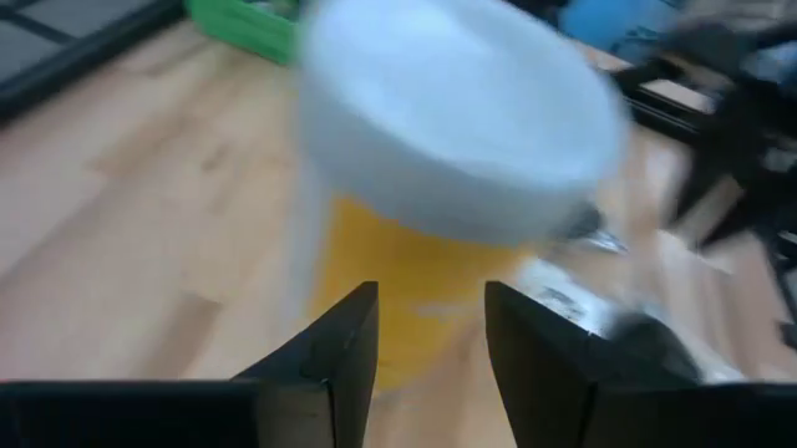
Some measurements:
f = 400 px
Q: Does pointing the jaws straight at the tall yellow tub at (448,138) require an upward or a downward shift in the gripper camera image? Reply in plain English.
A: That's a move up.
Q: left/right distance from the fingertips to the tall yellow tub at (448,138)
Reply in plain English.
A: My estimate is 0.1 cm right.
